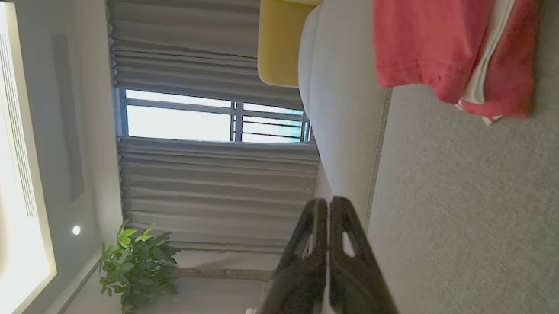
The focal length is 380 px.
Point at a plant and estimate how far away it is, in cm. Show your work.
Position in the image: (136, 262)
Edge pixels: (101, 288), (168, 246)
Apparent span = sqrt((168 - 101)**2 + (288 - 246)**2) = 79 px
Real span ~ 67.2 cm
Depth = focal length * real span / apparent span = 380 * 67.2 / 79 = 323.2 cm
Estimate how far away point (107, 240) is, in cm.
404.2
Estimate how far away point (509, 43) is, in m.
0.165
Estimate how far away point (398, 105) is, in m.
0.366
